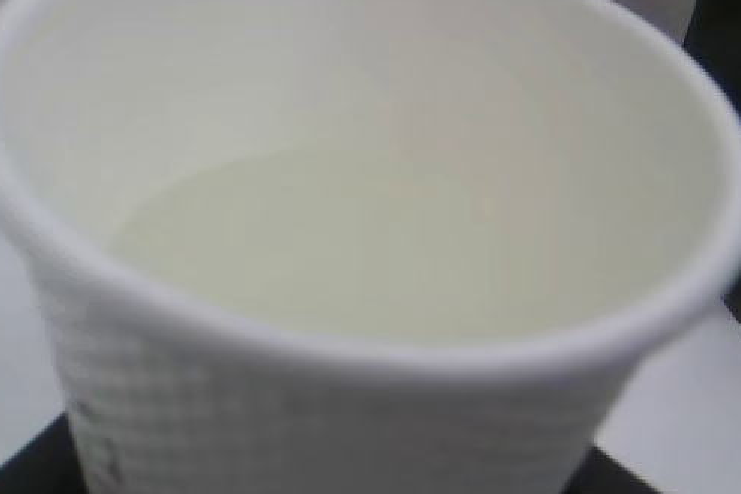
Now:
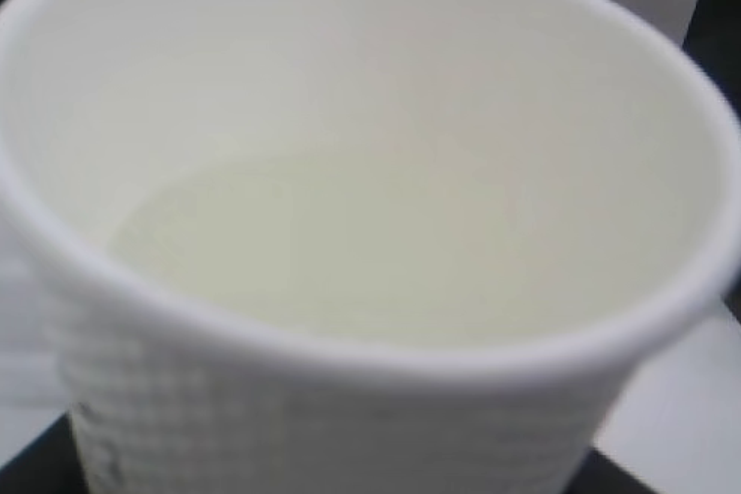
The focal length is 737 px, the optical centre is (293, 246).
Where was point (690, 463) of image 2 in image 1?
[691, 465]
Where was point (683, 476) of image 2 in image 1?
[683, 478]
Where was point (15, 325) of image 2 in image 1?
[11, 326]
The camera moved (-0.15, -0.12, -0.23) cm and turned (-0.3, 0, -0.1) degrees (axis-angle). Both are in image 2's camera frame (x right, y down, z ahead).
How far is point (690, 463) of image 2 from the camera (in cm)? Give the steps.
Same point in image 1: (691, 465)
Lens distortion: small
Corrected for the turn = (691, 465) rotated by (0.3, 0, 0.1) degrees = (690, 461)
Disparity in y = 461 - 463 = -2 px, too small to triangulate
Depth ~ 30.3 cm
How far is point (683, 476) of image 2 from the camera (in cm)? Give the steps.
Same point in image 1: (683, 478)
Lens distortion: small
Corrected for the turn = (683, 478) rotated by (0.3, 0, 0.1) degrees = (682, 474)
Disparity in y = 474 - 476 = -2 px, too small to triangulate
Depth ~ 29.8 cm
